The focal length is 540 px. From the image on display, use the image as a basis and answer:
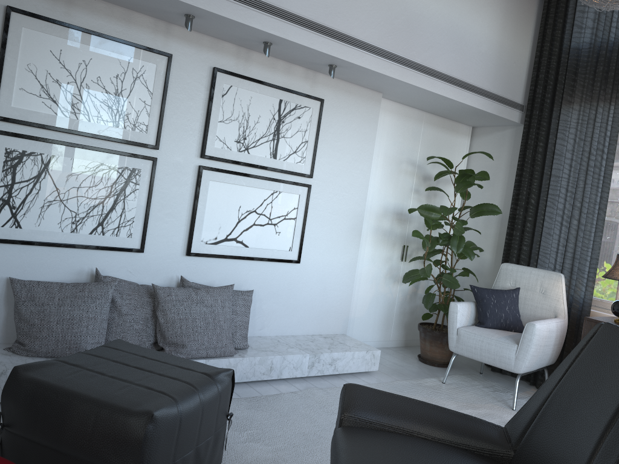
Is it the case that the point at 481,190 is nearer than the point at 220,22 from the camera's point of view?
No

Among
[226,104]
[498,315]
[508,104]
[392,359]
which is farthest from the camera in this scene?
[508,104]

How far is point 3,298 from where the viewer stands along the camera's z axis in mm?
2558

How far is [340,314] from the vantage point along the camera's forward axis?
3.78 m

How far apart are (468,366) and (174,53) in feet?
9.88

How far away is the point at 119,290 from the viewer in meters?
2.74

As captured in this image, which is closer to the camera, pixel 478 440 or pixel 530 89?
pixel 478 440

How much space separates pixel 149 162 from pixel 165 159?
10cm

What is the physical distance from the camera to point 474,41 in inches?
148

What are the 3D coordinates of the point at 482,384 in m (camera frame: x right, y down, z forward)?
(1.16, 1.17, 3.59)

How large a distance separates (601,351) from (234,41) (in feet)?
7.99

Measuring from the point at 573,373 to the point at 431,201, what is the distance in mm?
2909

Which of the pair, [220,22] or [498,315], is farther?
[498,315]

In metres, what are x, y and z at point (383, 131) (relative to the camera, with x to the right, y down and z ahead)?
(0.55, -0.59, 3.99)

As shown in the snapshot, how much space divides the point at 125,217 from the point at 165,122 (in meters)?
0.56

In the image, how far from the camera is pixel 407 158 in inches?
164

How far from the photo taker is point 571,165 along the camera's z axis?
3674mm

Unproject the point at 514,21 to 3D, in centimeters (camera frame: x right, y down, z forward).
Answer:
(152, -141, 398)

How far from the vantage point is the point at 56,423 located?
1600 millimetres

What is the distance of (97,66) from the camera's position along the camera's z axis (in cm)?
268

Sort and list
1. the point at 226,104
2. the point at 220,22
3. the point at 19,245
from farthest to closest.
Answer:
the point at 226,104, the point at 220,22, the point at 19,245

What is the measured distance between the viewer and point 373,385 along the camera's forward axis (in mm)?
3242

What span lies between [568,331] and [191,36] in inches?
119
